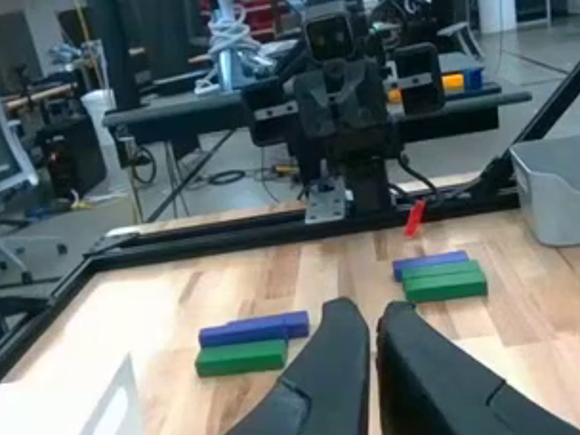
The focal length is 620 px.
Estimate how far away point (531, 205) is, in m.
0.627
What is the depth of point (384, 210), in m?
0.767
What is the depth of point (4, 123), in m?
3.293
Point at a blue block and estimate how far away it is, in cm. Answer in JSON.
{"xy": [287, 327], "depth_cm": 54.0}
